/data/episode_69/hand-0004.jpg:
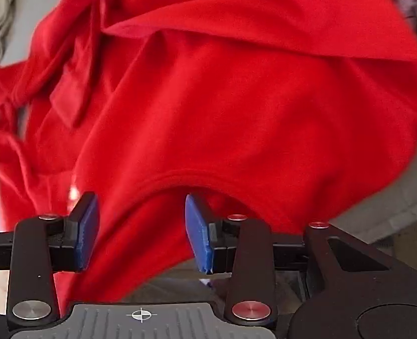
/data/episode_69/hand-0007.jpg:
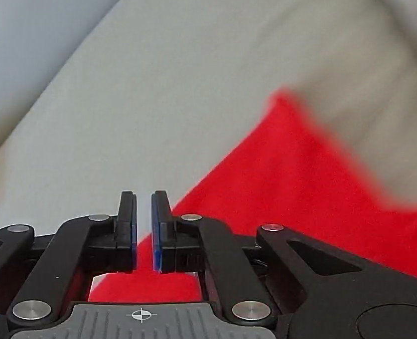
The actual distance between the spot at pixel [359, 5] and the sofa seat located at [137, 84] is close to 187 mm.
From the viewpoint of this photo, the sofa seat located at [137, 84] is 298 mm away.
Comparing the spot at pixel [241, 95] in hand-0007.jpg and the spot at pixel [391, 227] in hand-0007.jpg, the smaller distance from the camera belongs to the spot at pixel [391, 227] in hand-0007.jpg.
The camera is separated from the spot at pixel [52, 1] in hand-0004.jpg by 505 mm.
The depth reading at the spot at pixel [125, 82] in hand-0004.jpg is 288 mm.
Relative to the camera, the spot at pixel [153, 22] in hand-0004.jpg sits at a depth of 266 mm.
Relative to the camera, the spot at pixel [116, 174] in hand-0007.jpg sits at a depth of 281 mm.
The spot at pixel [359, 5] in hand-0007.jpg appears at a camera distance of 183 mm.
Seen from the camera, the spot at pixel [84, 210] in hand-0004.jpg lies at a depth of 114 mm.
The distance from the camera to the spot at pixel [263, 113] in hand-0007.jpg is 206 mm.
